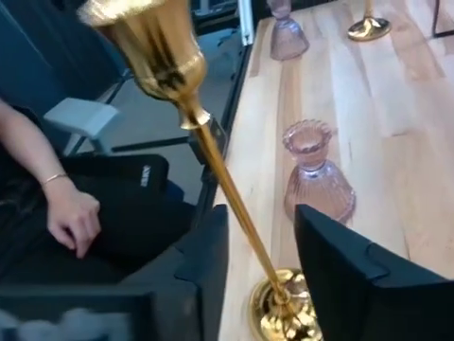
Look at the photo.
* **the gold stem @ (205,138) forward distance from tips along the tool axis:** 1.4 centimetres
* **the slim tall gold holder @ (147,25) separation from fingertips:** 7.2 centimetres
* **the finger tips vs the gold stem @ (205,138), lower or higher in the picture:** Lower
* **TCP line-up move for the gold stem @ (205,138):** Left by 2.3 centimetres, up by 2.6 centimetres
